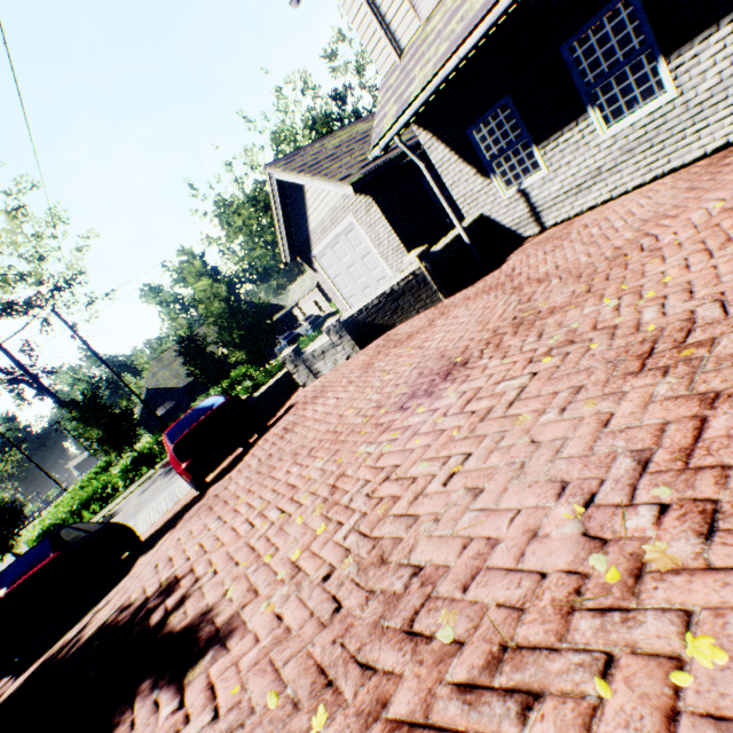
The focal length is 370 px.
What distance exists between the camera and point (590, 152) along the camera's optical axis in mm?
6422

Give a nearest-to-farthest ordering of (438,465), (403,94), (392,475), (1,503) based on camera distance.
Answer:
(438,465) → (392,475) → (403,94) → (1,503)

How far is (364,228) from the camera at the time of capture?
444 inches

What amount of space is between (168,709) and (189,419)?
6.00m

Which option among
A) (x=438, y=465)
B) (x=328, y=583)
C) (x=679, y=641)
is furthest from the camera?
(x=438, y=465)

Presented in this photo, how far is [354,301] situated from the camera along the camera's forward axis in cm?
1434

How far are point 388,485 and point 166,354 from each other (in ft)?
148

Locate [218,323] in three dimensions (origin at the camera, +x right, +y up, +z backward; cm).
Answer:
(-765, 222, -1891)

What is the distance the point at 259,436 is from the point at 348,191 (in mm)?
6725

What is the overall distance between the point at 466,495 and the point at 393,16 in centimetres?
889

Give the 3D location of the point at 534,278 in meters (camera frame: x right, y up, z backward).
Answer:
(2.56, 1.34, -5.59)

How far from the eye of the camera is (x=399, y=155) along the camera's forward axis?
35.2ft

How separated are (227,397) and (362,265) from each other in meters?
6.77

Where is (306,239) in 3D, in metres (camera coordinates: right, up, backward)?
(-2.25, 4.73, -13.70)

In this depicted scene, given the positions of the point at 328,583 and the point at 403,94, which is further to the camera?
the point at 403,94

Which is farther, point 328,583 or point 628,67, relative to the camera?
point 628,67

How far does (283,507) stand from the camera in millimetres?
4016

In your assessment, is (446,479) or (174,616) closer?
(446,479)

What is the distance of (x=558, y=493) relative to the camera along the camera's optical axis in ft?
6.88

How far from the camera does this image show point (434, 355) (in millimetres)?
5102

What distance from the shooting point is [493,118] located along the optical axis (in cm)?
736

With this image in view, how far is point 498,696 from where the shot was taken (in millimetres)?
1460

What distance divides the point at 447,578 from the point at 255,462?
4.71 metres
